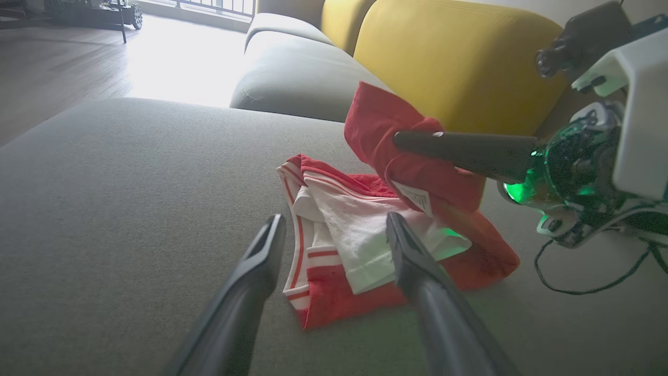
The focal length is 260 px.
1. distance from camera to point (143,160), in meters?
0.277 m or so.
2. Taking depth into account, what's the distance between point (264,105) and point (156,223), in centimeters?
Straight line: 47.1 cm.
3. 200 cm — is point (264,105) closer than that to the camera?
Yes
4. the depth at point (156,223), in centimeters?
Around 21.6 cm.
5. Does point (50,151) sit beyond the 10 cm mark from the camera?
Yes
